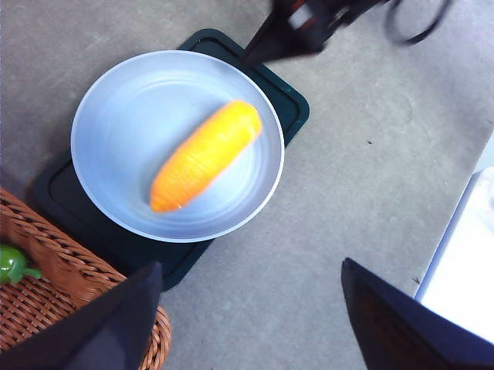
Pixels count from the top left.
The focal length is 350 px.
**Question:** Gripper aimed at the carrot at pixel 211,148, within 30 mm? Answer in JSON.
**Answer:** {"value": false}

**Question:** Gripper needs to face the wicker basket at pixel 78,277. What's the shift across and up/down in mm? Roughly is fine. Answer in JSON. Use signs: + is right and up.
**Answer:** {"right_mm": -139, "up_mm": -94}

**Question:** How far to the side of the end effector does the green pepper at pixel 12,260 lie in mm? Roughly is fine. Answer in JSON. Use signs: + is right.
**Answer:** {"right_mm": -188}

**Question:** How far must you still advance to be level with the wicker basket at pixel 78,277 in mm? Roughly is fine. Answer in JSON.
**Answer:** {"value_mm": 130}

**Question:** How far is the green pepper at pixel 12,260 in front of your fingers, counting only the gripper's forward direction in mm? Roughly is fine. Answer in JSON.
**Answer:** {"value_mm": 131}

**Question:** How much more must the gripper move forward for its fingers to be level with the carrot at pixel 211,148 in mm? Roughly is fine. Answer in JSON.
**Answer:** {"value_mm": 225}

